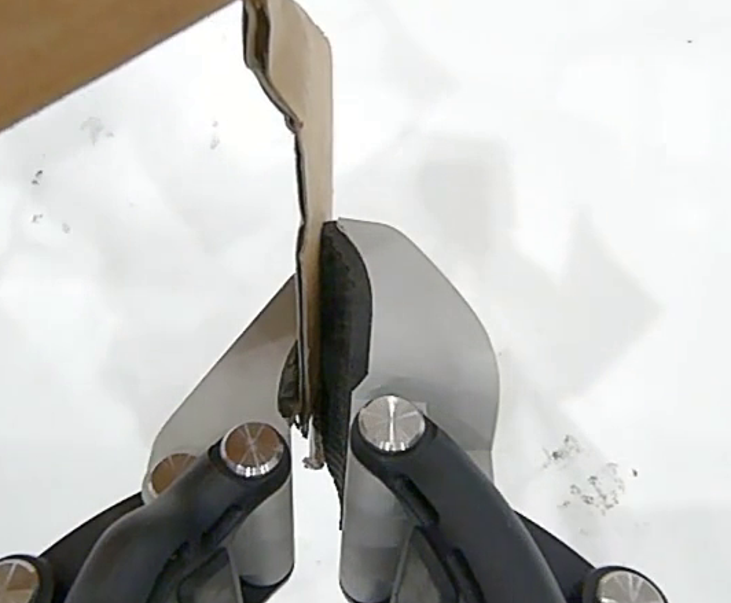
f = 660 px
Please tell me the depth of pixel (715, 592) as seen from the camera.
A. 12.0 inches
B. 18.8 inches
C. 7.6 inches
C.
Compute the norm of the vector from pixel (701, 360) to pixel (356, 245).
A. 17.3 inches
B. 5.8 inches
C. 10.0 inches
B.
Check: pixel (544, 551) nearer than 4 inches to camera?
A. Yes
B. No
A.
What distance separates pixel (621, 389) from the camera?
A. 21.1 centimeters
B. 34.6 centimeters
A.
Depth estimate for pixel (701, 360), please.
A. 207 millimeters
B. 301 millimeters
A.
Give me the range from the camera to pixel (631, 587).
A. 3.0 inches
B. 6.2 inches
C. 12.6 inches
A.
